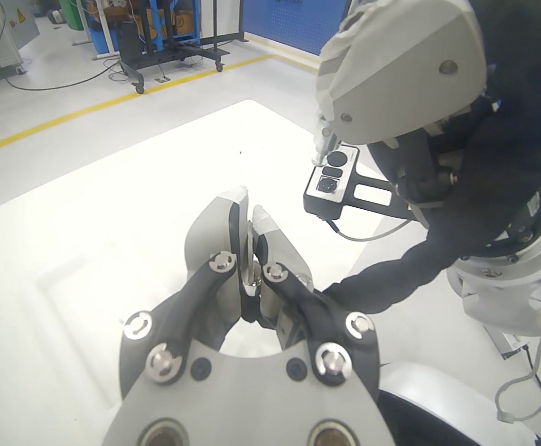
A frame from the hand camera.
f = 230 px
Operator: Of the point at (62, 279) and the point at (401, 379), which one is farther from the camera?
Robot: the point at (401, 379)
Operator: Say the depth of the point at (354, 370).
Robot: ~2.6 inches
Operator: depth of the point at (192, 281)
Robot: ~3.3 inches
